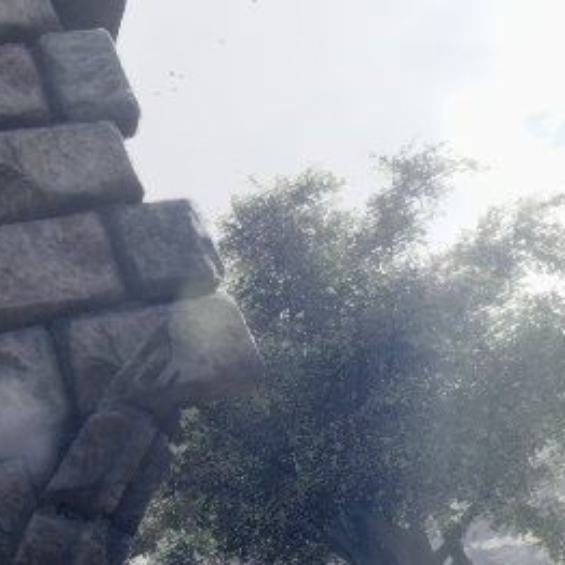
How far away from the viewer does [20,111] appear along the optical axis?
2.56m

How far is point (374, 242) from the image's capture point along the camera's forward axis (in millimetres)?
12880

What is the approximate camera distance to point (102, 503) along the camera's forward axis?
6.20ft

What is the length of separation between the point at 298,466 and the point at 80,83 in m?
8.57

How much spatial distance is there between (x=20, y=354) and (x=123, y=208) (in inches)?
27.6

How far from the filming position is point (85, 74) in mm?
2787

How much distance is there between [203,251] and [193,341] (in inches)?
14.3

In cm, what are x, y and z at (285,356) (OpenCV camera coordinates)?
(-2, 112, 1031)

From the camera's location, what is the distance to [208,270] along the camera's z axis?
8.09 feet

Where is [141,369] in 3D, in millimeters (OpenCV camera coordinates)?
(-453, 278, 2137)

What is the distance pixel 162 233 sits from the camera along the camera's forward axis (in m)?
2.47

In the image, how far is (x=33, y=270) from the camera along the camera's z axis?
222 centimetres

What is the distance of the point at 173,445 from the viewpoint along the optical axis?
226 centimetres

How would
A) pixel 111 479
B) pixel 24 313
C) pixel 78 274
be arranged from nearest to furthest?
pixel 111 479 < pixel 24 313 < pixel 78 274

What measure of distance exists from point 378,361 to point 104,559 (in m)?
9.68

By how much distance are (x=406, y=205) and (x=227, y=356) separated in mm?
11047

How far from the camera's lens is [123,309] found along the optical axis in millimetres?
2314

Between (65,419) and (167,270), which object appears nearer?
(65,419)

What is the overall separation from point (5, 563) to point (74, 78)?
1894 millimetres

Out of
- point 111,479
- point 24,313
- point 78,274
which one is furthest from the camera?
point 78,274

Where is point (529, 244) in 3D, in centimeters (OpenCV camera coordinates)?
(364, -49, 1203)

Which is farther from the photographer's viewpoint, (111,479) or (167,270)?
(167,270)

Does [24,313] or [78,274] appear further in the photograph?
[78,274]
